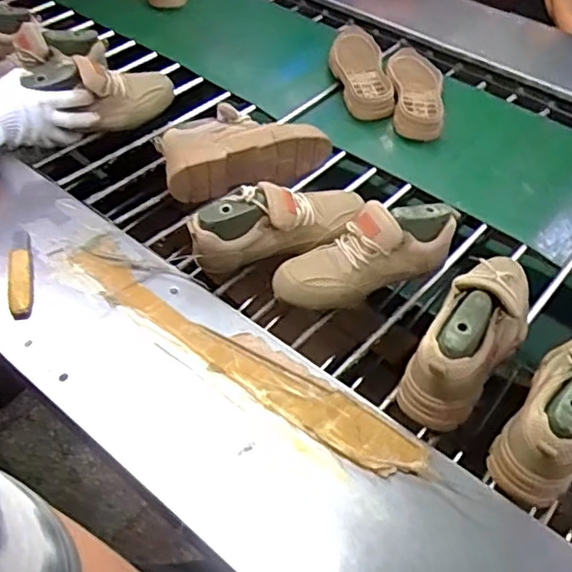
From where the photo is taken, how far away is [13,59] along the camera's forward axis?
3.952 feet

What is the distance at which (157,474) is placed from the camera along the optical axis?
2.201ft

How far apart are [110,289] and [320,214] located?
1.080 feet

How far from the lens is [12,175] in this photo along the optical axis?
3.454ft

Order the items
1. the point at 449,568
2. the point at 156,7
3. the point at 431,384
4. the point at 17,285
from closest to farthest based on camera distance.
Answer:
the point at 449,568
the point at 431,384
the point at 17,285
the point at 156,7

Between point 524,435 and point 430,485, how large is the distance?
0.375 ft

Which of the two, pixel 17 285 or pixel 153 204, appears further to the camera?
pixel 153 204

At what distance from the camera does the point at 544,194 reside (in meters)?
1.089

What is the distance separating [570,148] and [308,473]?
88.2cm

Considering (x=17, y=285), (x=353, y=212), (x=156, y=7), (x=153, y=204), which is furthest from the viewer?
(x=156, y=7)

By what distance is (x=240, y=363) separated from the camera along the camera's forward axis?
763 mm

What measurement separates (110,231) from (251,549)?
20.51 inches

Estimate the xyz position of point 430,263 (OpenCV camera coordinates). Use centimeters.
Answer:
(20.9, -3.3, 88.8)

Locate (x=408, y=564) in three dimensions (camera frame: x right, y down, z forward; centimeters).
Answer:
(12.0, 27.3, 60.2)

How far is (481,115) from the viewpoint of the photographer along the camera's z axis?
4.173ft

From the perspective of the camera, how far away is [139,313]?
0.825 m

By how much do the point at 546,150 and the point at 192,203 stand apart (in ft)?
2.261

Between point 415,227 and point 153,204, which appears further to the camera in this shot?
point 153,204

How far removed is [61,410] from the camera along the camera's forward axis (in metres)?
0.719

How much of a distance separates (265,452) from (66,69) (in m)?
0.809

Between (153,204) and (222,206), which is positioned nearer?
(222,206)

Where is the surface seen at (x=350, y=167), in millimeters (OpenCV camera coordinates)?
(123, -226, 1170)

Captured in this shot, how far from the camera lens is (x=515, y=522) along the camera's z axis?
0.639 metres
